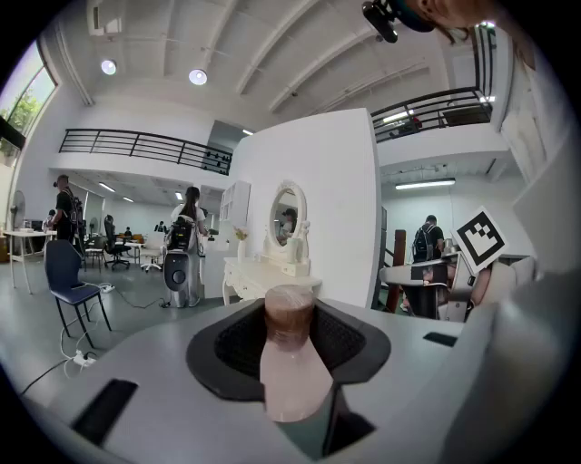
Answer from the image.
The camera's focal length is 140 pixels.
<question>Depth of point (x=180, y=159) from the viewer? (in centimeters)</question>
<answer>298.6 cm.</answer>
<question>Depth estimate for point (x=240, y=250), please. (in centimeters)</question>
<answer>128.0 cm.</answer>
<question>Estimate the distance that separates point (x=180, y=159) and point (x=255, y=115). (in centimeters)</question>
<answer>299.6 cm.</answer>
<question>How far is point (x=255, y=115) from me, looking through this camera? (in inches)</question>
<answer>155.0 in.</answer>
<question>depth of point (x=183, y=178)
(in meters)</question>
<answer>3.030 m.</answer>
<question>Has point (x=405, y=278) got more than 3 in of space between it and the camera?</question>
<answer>Yes.</answer>
